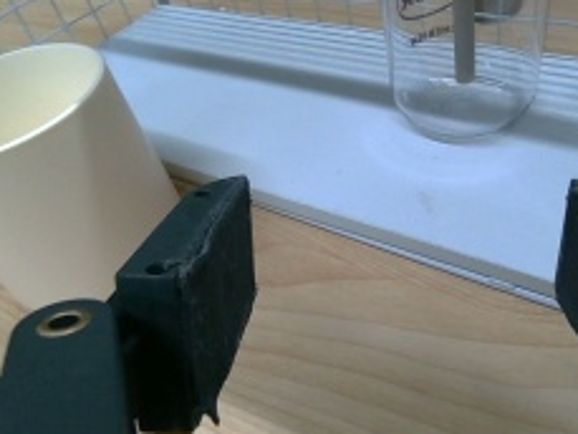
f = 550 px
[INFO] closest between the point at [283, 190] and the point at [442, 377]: the point at [442, 377]
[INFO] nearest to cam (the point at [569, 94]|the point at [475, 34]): the point at [475, 34]
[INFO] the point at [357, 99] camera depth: 0.297 meters
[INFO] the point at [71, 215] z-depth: 0.219 meters
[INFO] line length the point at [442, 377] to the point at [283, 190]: 0.112 meters
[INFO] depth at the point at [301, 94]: 0.313 meters
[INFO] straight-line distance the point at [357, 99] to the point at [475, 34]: 0.098 meters
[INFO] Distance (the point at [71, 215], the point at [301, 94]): 0.147 meters
